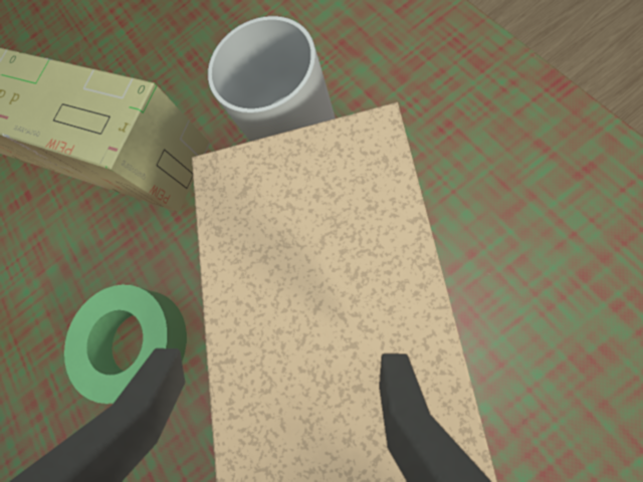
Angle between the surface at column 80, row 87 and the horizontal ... 0 degrees
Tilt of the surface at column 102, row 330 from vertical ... 0 degrees
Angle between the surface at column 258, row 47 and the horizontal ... 89 degrees
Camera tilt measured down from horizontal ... 70 degrees
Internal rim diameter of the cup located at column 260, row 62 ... 5 centimetres
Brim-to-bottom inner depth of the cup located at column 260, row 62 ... 6 centimetres
